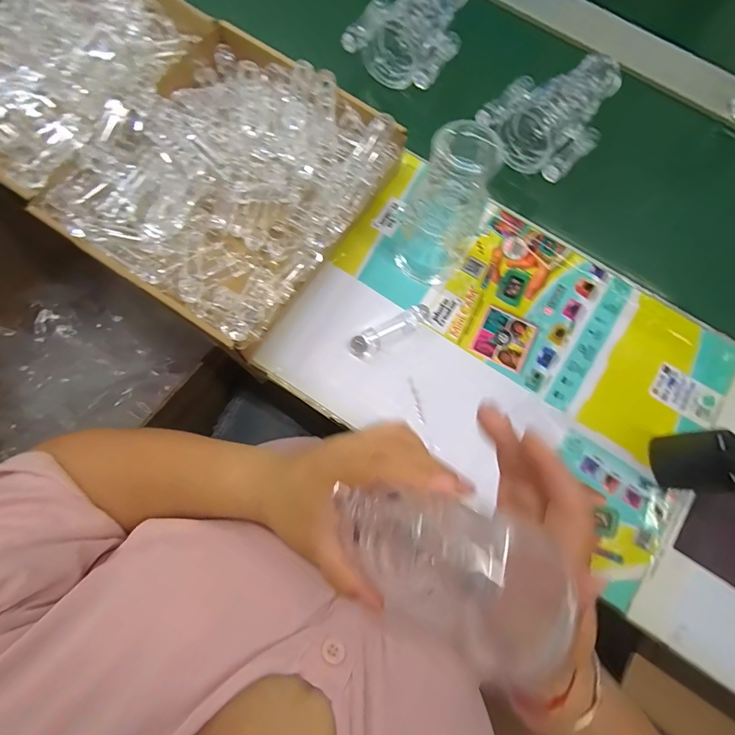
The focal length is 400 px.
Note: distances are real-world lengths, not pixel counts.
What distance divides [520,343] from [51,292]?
0.838 m

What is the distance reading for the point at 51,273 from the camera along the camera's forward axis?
743 millimetres

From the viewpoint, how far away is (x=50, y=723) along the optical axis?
0.172 metres

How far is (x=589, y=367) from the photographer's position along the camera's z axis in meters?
0.455

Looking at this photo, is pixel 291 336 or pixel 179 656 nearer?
pixel 179 656

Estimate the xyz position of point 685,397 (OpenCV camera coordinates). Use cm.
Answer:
(35.9, 3.4, 45.3)

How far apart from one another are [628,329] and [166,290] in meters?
0.528

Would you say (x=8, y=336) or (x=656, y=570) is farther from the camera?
(x=8, y=336)

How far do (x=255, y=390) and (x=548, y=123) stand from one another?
0.501 metres

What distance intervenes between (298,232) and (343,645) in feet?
1.256

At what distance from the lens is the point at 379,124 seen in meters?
0.432

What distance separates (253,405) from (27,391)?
509 mm

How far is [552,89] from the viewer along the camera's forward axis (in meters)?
0.497

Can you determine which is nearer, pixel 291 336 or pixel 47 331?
pixel 291 336

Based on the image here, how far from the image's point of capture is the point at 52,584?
0.221 meters

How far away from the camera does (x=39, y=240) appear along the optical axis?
2.240ft

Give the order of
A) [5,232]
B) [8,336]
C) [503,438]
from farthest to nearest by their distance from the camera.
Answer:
[8,336] → [5,232] → [503,438]

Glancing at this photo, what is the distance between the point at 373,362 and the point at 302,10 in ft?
2.354

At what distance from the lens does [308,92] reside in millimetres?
443

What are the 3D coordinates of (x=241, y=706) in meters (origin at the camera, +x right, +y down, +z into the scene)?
(-0.068, 0.182, 0.216)

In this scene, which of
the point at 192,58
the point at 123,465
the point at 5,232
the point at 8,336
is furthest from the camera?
the point at 8,336

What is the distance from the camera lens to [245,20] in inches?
29.65

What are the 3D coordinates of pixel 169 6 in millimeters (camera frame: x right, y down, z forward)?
(-253, -459, 510)
